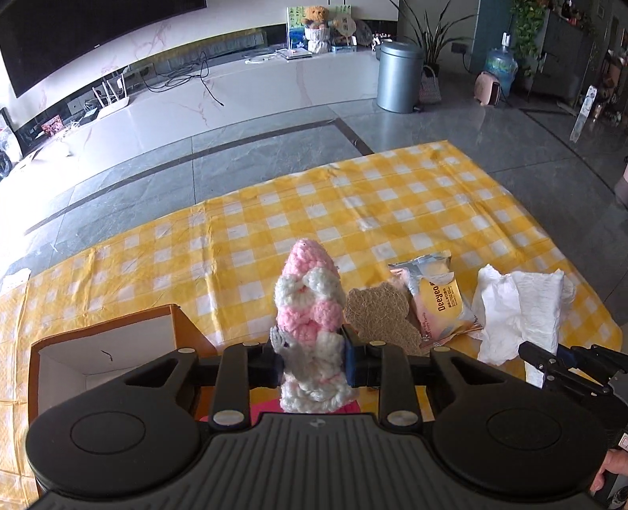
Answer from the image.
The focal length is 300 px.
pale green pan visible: no
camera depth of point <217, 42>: 1273mm
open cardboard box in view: yes
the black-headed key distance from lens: not found
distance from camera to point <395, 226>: 426mm
